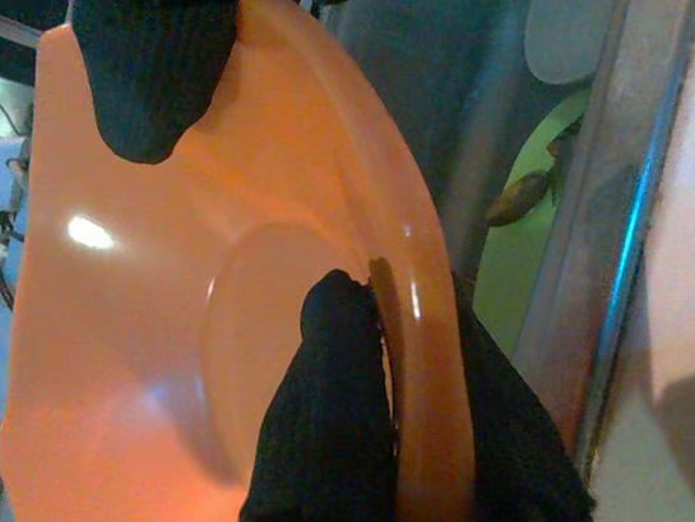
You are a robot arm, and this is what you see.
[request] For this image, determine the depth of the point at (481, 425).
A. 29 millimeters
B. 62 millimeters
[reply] B. 62 millimeters
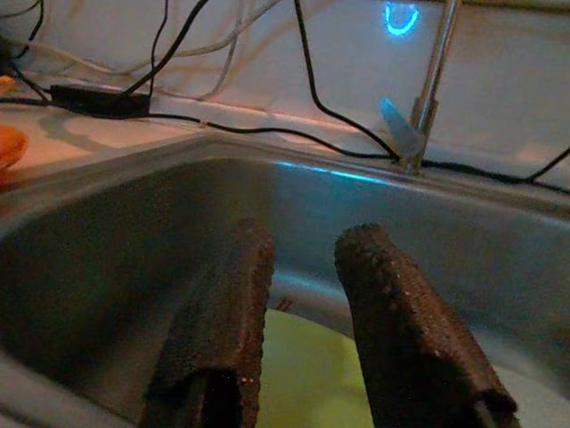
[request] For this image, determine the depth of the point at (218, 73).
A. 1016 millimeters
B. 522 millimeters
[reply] B. 522 millimeters
